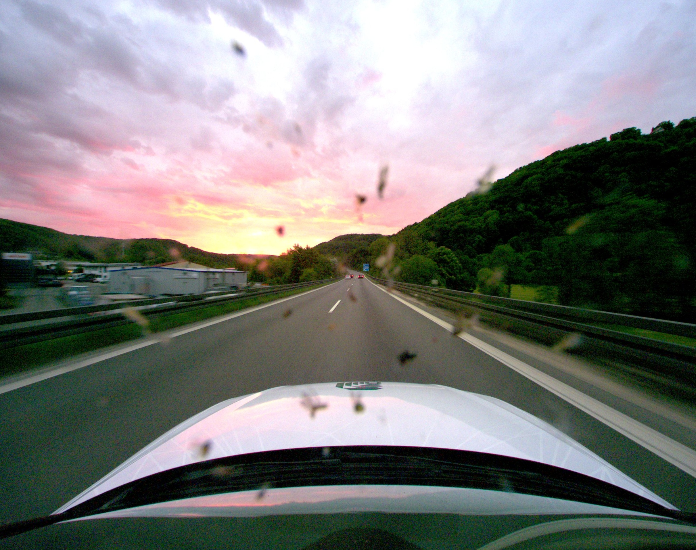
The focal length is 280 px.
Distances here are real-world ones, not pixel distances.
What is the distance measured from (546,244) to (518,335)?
4945cm

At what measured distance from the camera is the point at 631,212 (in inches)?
1628

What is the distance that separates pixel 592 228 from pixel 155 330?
63.1 m

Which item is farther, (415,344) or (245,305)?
(245,305)

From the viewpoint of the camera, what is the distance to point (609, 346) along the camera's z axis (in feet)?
13.6

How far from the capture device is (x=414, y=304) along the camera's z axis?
1489 cm

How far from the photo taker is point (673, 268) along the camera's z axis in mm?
41246

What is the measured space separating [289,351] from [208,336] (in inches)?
118

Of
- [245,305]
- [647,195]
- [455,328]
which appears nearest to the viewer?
[455,328]

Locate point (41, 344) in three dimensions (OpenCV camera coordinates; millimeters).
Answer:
(-6000, 1343, 5612)

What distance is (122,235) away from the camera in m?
20.8

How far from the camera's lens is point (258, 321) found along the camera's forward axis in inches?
392

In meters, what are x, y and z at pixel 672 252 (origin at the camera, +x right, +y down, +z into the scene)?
(49.86, -3.37, 41.58)

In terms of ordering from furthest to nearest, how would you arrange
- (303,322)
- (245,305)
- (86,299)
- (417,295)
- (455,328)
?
(86,299)
(417,295)
(245,305)
(303,322)
(455,328)

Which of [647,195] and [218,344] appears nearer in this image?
[218,344]

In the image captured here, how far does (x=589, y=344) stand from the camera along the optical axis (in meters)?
4.47

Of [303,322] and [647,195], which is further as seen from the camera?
[647,195]

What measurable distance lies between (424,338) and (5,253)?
102 metres

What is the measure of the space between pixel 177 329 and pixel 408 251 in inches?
2796

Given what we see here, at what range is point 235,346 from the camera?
6.33 metres

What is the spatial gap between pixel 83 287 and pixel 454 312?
59.5m

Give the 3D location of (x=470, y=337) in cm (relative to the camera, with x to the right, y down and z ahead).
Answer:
(304, 154, 686)

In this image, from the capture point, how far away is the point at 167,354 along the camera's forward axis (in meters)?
5.83
